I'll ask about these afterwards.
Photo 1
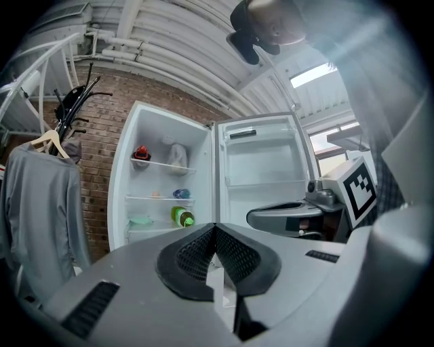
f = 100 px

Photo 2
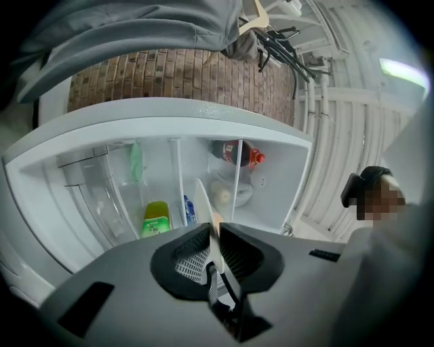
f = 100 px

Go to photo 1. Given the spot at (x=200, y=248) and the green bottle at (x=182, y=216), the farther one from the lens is the green bottle at (x=182, y=216).
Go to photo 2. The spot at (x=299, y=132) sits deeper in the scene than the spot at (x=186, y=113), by 12 cm.
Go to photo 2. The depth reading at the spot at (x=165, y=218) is 38 cm.
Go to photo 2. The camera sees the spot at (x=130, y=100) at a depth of 7 cm.
